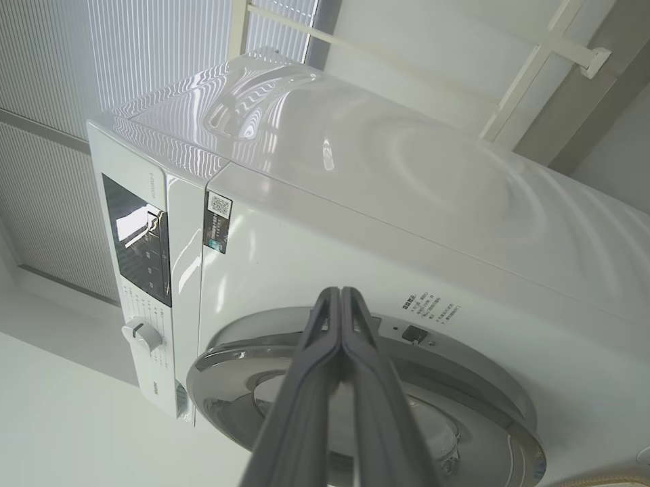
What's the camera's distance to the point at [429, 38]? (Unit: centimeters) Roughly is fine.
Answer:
approx. 103 centimeters
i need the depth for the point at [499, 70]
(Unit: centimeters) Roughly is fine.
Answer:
approx. 104 centimeters
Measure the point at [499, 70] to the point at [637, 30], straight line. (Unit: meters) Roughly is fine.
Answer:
approx. 0.33 meters
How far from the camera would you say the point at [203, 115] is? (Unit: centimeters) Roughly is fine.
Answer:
approx. 35 centimeters
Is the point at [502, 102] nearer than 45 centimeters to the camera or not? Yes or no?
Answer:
no
